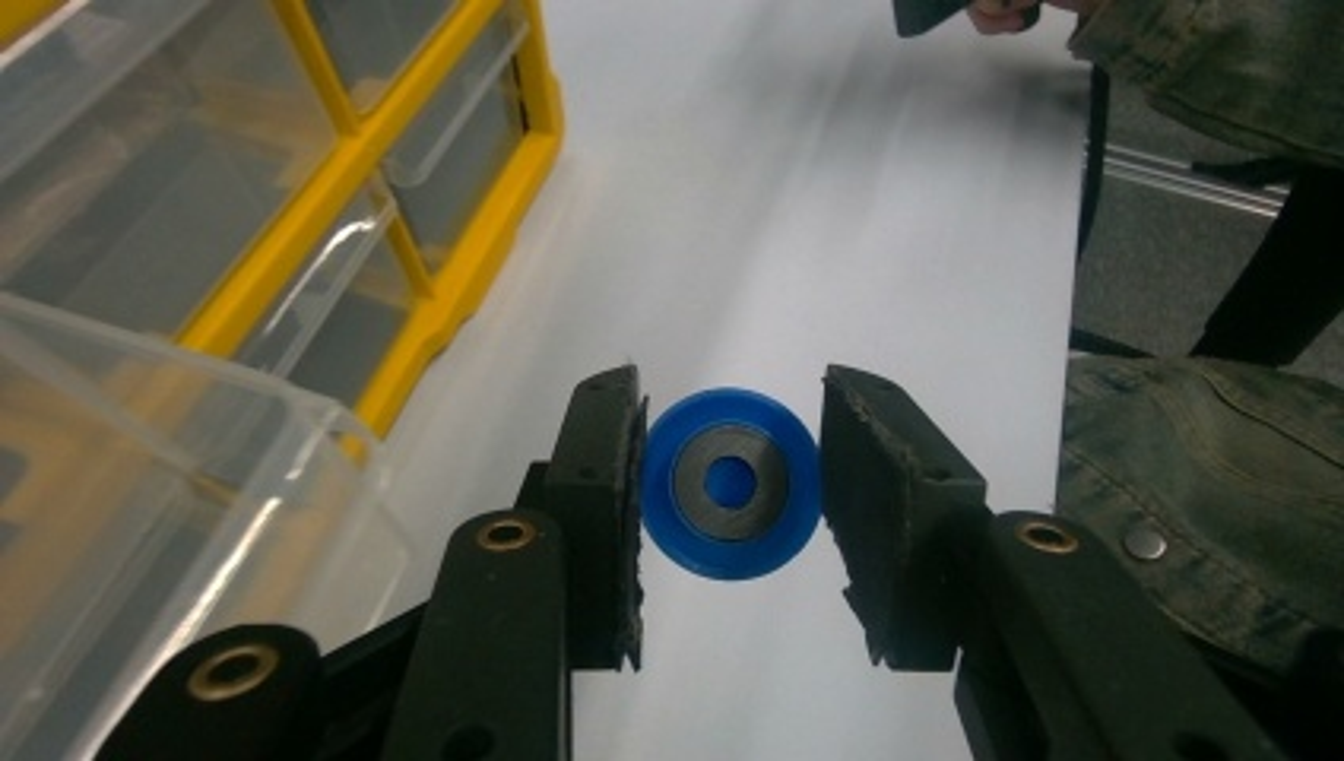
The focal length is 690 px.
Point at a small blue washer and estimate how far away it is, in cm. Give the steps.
Position in the image: (730, 496)
Edge pixels: (730, 388), (730, 578)
Size in the image = 578 - 388 = 190 px
Physical size ~ 2.4 cm
Distance from the camera = focal length * physical size / size in the image = 690 * 2.4 / 190 = 8.7 cm
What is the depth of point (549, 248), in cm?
37.4
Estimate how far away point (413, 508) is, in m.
0.30
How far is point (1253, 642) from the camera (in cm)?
32.0
